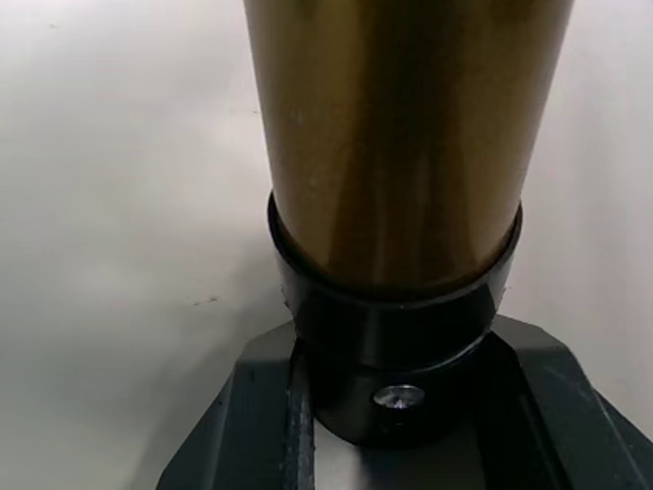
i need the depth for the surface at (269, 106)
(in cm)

6.0 cm.

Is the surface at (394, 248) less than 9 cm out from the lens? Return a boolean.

True

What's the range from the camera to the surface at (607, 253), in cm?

11.9 cm.

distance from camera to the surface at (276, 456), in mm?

62 mm.

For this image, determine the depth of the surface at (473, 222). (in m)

0.061 m.

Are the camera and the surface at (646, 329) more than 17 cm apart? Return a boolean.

False

